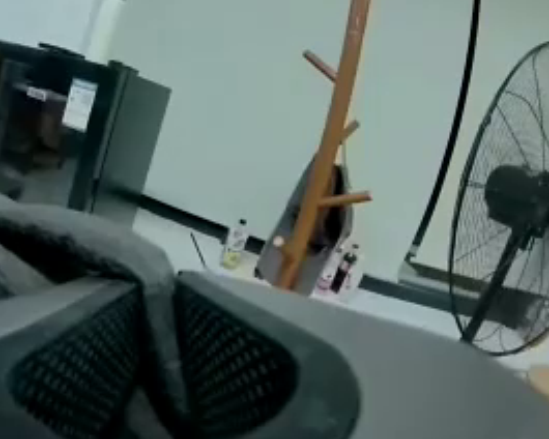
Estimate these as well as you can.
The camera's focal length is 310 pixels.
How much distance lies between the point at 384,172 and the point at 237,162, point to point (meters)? approx 0.664 m
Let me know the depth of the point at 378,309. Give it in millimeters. Approximately 1545 mm.
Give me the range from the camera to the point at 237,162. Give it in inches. 57.4 in from the camera.
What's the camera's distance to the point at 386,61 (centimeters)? I'd say 133.0 cm.
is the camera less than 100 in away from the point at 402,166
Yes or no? yes
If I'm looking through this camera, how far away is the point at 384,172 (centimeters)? Estimated at 145.8 cm.
